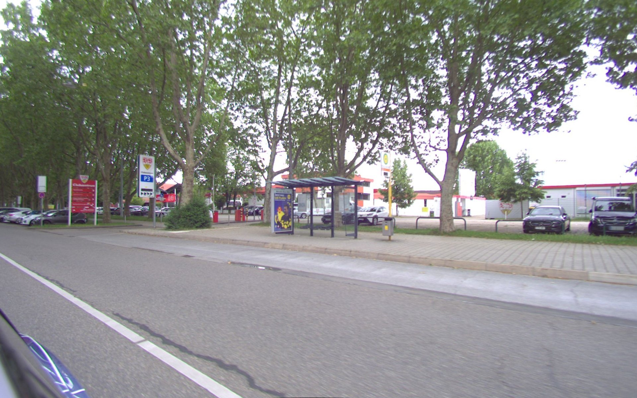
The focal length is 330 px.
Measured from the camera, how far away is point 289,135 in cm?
2959

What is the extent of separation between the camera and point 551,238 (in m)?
14.5

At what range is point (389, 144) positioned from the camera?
26.6 meters

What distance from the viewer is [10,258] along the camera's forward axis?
9564mm

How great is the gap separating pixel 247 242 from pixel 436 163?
1281 centimetres

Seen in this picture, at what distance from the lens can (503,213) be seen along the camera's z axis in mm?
35769

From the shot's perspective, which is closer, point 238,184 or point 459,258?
point 459,258

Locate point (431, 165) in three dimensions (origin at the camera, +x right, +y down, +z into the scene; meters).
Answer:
(7.36, -1.97, 20.67)

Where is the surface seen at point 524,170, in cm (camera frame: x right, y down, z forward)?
(2104, -265, 3302)

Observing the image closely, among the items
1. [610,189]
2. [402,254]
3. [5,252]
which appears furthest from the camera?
[610,189]

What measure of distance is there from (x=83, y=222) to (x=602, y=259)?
3516 cm

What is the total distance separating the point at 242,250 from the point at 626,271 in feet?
34.4

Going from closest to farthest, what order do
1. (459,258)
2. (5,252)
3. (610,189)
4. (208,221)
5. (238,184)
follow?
1. (459,258)
2. (5,252)
3. (208,221)
4. (610,189)
5. (238,184)

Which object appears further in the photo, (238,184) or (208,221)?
(238,184)

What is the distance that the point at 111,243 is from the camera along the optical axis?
15281 mm

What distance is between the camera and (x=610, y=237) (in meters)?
14.6

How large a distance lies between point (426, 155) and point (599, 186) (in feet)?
78.4

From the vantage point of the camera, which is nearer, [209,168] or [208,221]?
[208,221]

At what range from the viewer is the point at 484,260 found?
854cm

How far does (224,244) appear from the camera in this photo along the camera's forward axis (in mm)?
14147

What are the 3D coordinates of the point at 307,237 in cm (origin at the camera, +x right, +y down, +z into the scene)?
(-27, 171, 1452)

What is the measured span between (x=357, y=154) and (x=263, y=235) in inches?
367

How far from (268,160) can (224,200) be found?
43.6 metres
